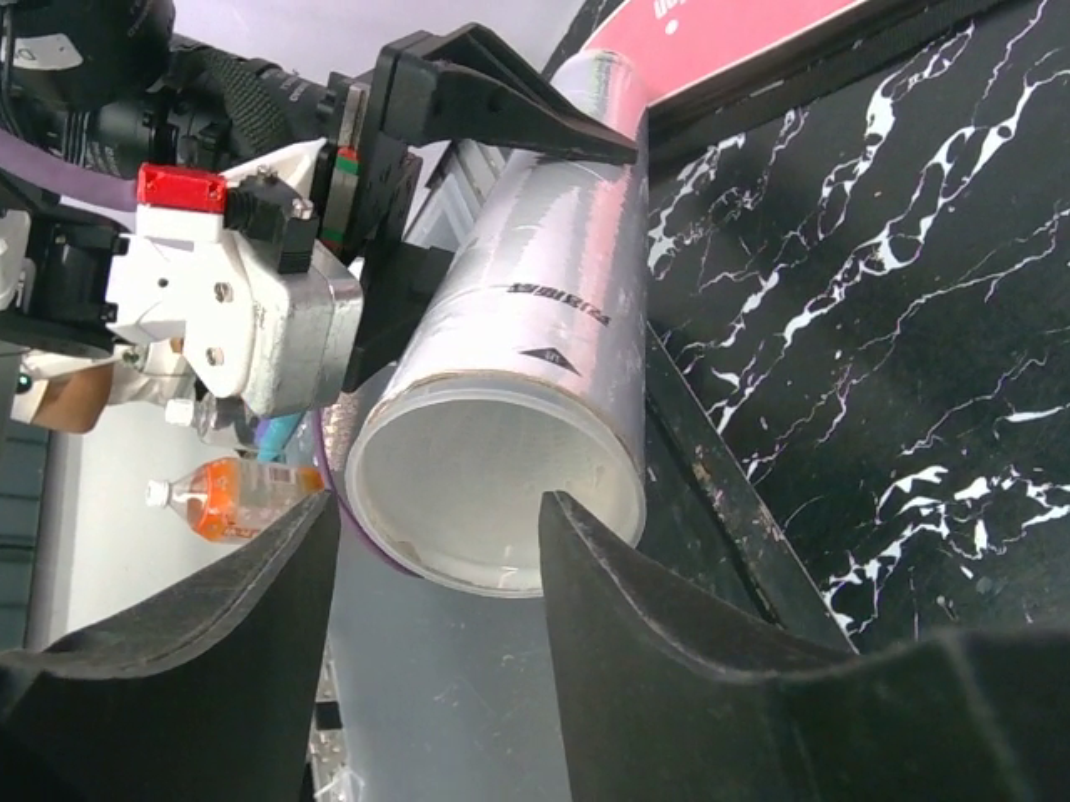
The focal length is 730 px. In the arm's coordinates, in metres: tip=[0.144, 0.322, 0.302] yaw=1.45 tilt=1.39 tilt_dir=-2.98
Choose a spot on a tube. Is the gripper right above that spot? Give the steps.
Tube: pixel (505, 421)
Where the gripper would land: (1015, 596)
Gap right in the picture: about -0.012 m
Gap up in the picture: about 0.028 m
Picture right, in the arm's axes = (cos(yaw), sin(yaw)) = (cos(1.45), sin(1.45)) = (0.121, 0.993)
Picture up, in the arm's axes = (-sin(yaw), cos(yaw)) = (-0.993, 0.121)
Move = gap right * picture right + gap up * picture up = -0.012 * (0.121, 0.993) + 0.028 * (-0.993, 0.121) = (-0.029, -0.009) m
Goal = tip + move = (0.144, 0.322) + (-0.029, -0.009) = (0.115, 0.313) m
Length of the move = sqrt((-0.029)^2 + (-0.009)^2) = 0.030 m
Lined up (within 0.02 m)? 0.030 >= 0.02, so no
